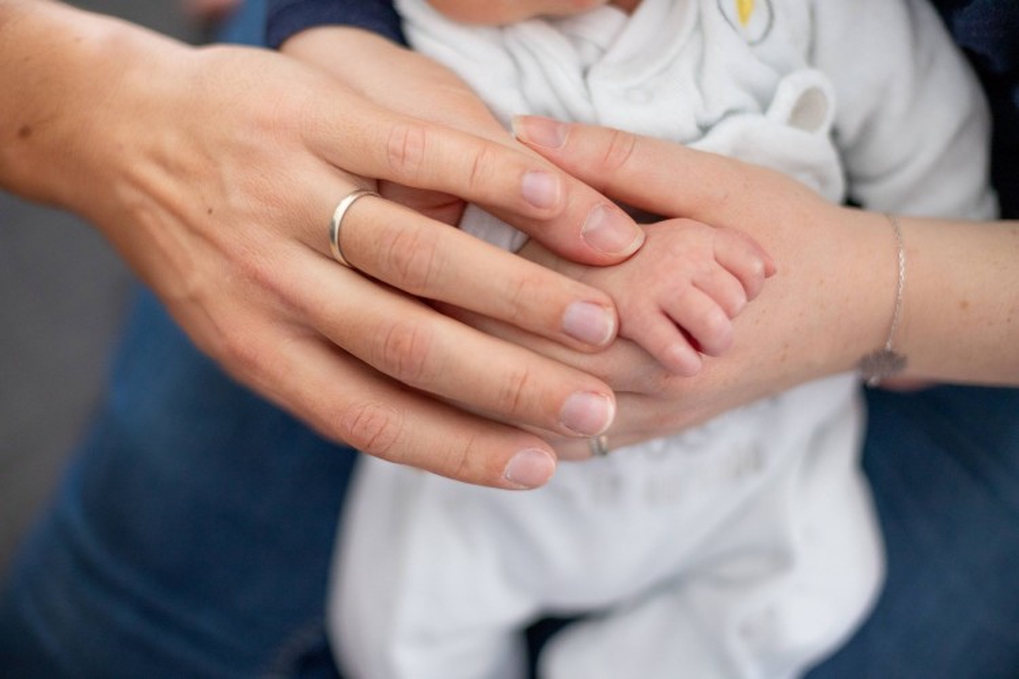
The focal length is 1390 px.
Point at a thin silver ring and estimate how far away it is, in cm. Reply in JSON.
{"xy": [340, 223], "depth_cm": 37.7}
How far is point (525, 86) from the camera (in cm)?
41.4
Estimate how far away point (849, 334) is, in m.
0.41
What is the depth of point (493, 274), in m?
0.37
